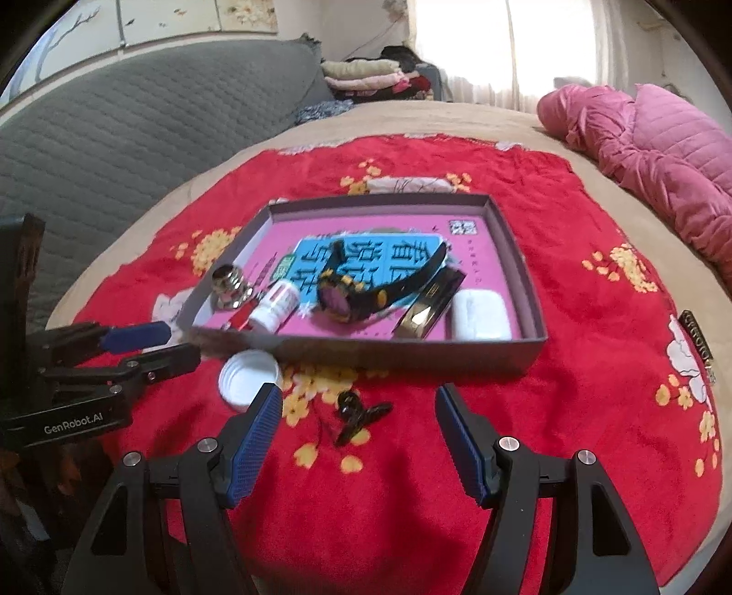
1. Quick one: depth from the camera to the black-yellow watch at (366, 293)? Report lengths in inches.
It's roughly 8.0 in from the lens.
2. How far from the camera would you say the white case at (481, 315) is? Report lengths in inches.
Its depth is about 7.4 in.
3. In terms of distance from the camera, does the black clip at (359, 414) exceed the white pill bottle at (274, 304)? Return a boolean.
false
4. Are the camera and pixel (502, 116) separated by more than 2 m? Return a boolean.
false
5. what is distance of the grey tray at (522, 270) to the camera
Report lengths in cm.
Somewhere near 20.8 cm.
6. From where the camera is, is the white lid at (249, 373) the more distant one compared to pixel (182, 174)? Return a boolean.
false
